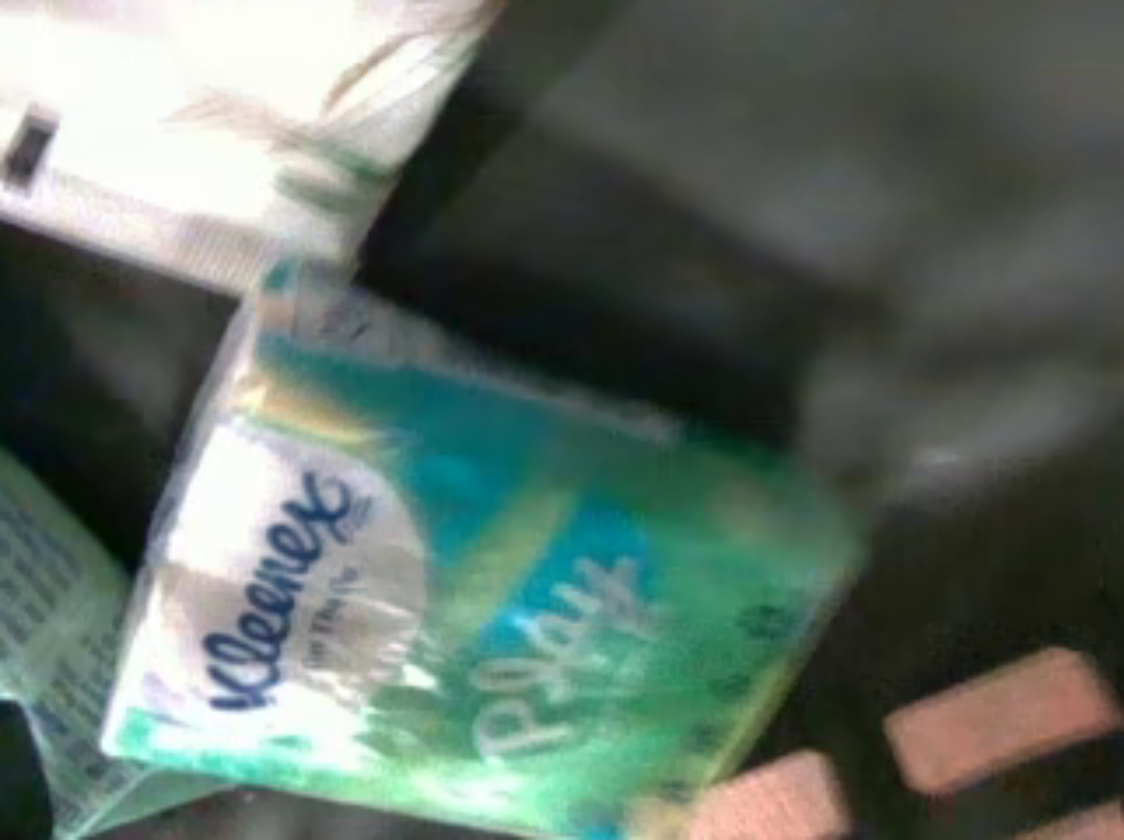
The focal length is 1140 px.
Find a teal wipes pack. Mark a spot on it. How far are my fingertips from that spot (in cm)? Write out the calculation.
Where the fingertips would meet: at (584, 762), depth ≈ 9.5 cm
Teal wipes pack: at (495, 586), depth ≈ 12.2 cm
Ahead = object depth - fingertip depth = 12.2 - 9.5 = 2.7 cm
Right of the fingertips ≈ -1.0 cm
Down from the fingertips ≈ -0.9 cm
Distance = sqrt(ahead^2 + right^2 + down^2) = sqrt(2.7^2 + (-1.0)^2 + (-0.9)^2) = 3.0 cm
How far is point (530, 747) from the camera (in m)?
0.13
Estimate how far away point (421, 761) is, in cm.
12.9
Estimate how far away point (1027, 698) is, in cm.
14.7
